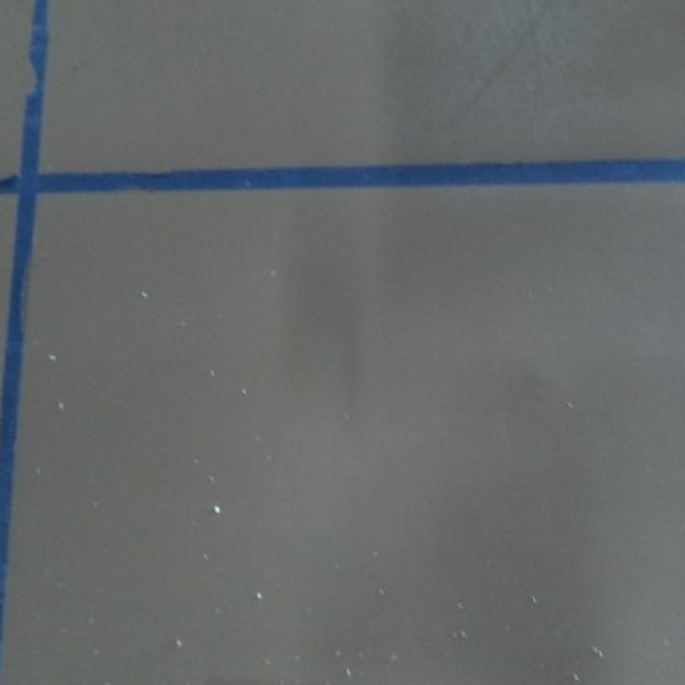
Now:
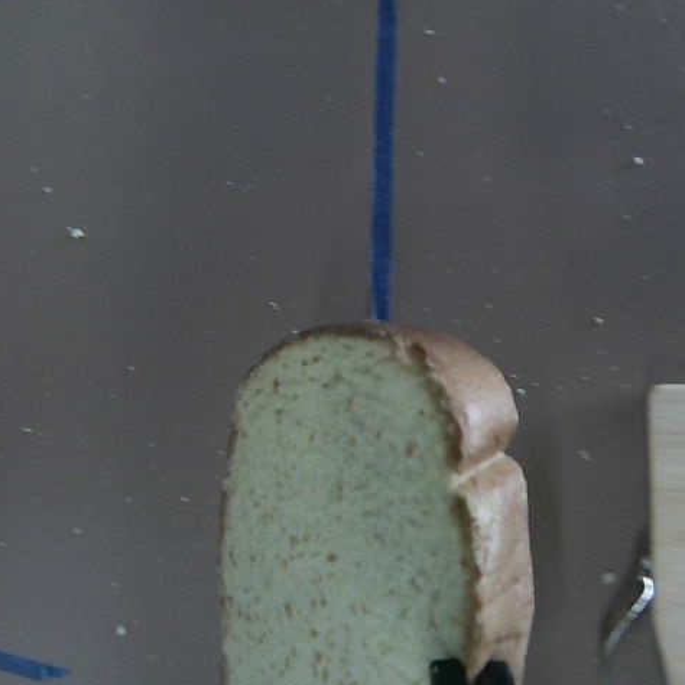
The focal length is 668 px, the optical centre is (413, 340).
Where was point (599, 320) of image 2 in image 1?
[180, 644]
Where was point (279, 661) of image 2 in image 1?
out of view
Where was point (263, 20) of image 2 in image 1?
out of view
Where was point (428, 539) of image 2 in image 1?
out of view
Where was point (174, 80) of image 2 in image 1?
out of view
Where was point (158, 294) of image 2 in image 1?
out of view
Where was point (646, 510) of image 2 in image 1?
out of view
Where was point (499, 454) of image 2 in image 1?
out of view
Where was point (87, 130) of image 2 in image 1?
out of view
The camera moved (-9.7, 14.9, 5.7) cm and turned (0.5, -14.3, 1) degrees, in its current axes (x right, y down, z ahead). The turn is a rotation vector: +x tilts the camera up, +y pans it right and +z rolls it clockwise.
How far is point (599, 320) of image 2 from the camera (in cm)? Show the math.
Match in image 1: (180, 644)
Lens distortion: small
Without the rotation = (180, 644) rotated by (-0.5, 14.3, -1) degrees = (360, 638)
Parallax in y = 638 - 320 = 318 px
Pixels from centre = 638 - 340 = 298 px
Depth = (focal length * move down - pixels from centre * move ahead) / parallax = (668 * 14.9 - 298 * 5.7) / 318 = (9953.2 - 1698.6) / 318 = 8254.6 / 318 = 26.0 cm
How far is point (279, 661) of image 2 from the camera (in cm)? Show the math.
Match in image 1: out of view, so can't triangulate
Depth by eye ~ 15.7 cm
